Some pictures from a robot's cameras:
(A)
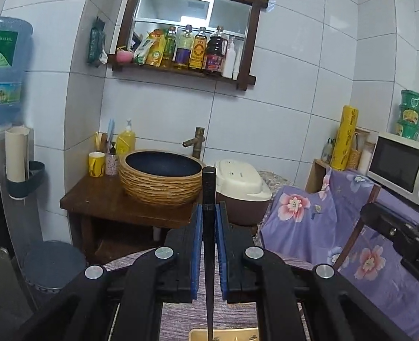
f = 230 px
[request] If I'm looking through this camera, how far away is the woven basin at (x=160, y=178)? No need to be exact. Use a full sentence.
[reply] The woven basin at (x=160, y=178) has a depth from the camera of 784 millimeters.
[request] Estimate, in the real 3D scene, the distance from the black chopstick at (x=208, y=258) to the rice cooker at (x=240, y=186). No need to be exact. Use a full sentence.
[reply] The vector from the black chopstick at (x=208, y=258) to the rice cooker at (x=240, y=186) has a length of 659 millimeters.
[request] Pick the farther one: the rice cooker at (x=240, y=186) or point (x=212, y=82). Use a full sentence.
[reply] Comparing the rice cooker at (x=240, y=186) with point (x=212, y=82), the object at greater depth is point (x=212, y=82).
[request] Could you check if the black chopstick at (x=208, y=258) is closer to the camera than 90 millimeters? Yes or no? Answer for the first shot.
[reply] No.
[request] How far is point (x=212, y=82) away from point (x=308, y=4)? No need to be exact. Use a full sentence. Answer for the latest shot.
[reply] The Euclidean distance from point (x=212, y=82) to point (x=308, y=4) measures 788 millimeters.
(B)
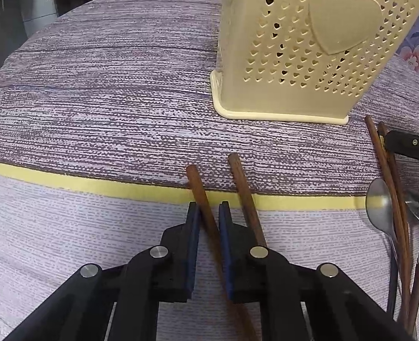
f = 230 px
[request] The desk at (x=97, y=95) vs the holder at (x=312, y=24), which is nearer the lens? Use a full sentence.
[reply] Looking at the desk at (x=97, y=95) and the holder at (x=312, y=24), what sits nearer the lens is the holder.
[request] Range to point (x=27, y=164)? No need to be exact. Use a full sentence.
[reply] The estimated depth of point (x=27, y=164) from the camera is 127 millimeters.
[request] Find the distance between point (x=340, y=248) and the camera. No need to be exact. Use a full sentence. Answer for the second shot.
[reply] Along the camera's viewing axis, point (x=340, y=248) is 126 millimeters out.
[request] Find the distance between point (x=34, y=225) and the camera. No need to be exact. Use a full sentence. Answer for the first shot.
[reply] Measured from the camera, point (x=34, y=225) is 768 millimeters away.
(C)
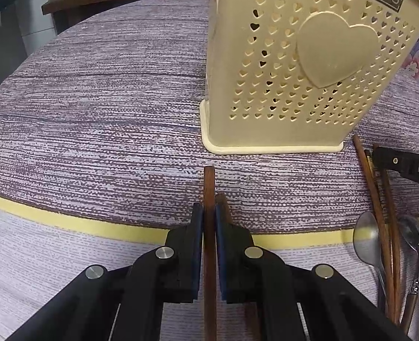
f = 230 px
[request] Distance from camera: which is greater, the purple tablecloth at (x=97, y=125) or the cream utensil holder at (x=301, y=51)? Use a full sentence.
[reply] When the purple tablecloth at (x=97, y=125) and the cream utensil holder at (x=301, y=51) are compared by camera distance, the farther is the purple tablecloth.
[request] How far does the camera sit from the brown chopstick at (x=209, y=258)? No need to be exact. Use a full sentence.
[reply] The range from the camera to the brown chopstick at (x=209, y=258) is 117 millimeters.
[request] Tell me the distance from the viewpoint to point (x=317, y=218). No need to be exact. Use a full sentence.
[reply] Point (x=317, y=218) lies at roughly 149 millimeters from the camera.
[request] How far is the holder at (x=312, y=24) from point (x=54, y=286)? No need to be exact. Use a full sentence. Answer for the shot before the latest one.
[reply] Between the holder at (x=312, y=24) and point (x=54, y=286), the distance is 208 millimeters.
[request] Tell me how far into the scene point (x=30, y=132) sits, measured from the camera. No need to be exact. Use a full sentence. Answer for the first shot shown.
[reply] The depth of point (x=30, y=132) is 678 millimeters.
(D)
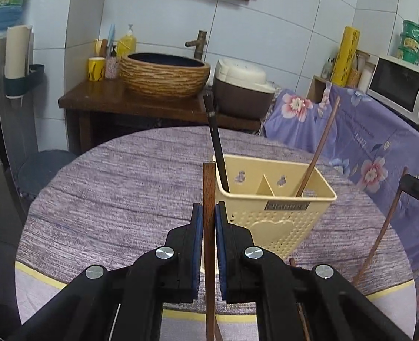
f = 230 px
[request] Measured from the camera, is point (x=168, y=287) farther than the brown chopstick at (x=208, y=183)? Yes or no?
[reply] No.
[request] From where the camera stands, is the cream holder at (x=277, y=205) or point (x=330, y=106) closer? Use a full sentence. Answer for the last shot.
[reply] In the comparison between the cream holder at (x=277, y=205) and point (x=330, y=106), the closer to the camera is the cream holder at (x=277, y=205).
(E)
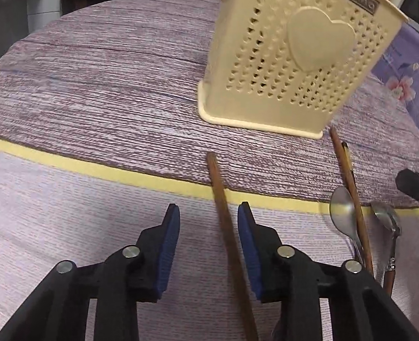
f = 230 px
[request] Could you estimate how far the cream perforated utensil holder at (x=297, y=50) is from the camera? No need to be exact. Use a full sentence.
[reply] The cream perforated utensil holder at (x=297, y=50) lies at roughly 131 millimeters from the camera.
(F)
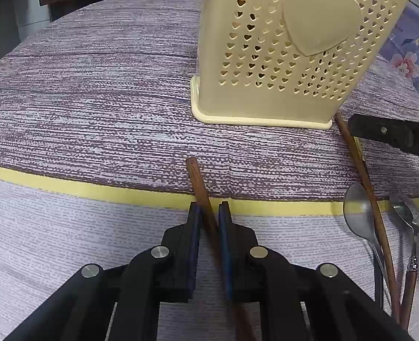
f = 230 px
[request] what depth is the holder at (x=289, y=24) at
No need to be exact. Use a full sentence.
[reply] In camera coordinates, the holder at (x=289, y=24) has a depth of 102 millimeters.
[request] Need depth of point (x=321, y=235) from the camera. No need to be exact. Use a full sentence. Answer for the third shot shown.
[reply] The range from the camera to point (x=321, y=235) is 142 millimeters.
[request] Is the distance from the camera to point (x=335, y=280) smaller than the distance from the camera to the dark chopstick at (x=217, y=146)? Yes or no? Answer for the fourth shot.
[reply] Yes.
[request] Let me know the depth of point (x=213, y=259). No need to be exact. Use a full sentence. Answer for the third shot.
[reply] The distance from the camera to point (x=213, y=259) is 117 millimeters.
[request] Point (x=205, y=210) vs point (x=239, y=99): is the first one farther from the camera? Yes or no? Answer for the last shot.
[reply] No.
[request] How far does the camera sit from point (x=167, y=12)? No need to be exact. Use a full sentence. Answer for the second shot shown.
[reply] Measured from the camera, point (x=167, y=12) is 264 millimeters away.
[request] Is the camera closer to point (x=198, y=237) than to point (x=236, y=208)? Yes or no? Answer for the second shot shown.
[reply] Yes.
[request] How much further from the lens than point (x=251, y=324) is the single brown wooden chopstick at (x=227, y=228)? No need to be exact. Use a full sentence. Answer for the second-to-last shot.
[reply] Along the optical axis, the single brown wooden chopstick at (x=227, y=228) is offset behind point (x=251, y=324) by 31 millimeters.
